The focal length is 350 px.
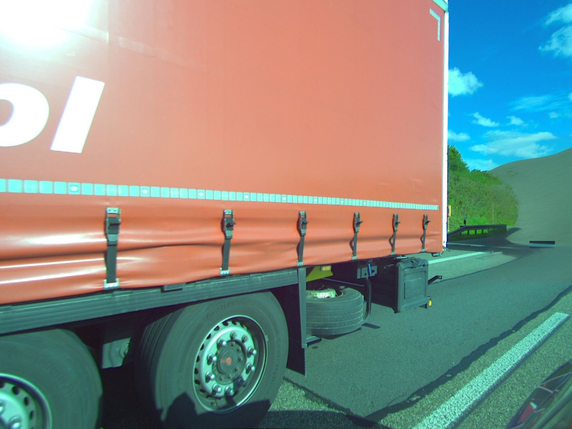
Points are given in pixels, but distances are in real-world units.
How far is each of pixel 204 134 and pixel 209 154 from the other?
13 centimetres

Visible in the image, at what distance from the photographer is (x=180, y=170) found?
2.34 metres

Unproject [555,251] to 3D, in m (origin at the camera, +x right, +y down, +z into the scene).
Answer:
(10.35, 1.37, 14.45)

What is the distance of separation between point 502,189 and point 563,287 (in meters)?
8.23

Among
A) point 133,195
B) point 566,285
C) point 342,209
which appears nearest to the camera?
point 133,195

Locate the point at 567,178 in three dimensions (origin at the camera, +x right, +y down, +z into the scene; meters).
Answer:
(10.99, -1.37, 14.65)

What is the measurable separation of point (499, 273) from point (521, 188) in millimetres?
7905

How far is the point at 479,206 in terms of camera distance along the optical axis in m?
38.2

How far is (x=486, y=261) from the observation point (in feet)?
37.0

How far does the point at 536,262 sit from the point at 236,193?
11726mm

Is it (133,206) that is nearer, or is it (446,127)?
(133,206)

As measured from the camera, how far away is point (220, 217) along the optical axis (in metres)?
2.07

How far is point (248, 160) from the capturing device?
2212 mm

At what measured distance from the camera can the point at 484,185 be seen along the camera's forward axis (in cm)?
4778

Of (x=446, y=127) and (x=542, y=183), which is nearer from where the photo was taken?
(x=446, y=127)

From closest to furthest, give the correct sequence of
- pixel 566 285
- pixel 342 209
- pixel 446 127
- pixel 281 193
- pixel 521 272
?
pixel 281 193 < pixel 342 209 < pixel 446 127 < pixel 566 285 < pixel 521 272

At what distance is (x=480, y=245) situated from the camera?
1680 centimetres

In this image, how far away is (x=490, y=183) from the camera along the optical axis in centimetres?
5220

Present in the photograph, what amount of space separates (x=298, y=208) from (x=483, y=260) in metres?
10.4

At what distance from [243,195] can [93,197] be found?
90 centimetres

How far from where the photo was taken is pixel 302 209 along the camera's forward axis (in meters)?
3.17

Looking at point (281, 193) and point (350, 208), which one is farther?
point (350, 208)

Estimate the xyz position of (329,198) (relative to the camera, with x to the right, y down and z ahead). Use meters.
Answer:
(0.39, -0.14, 3.30)
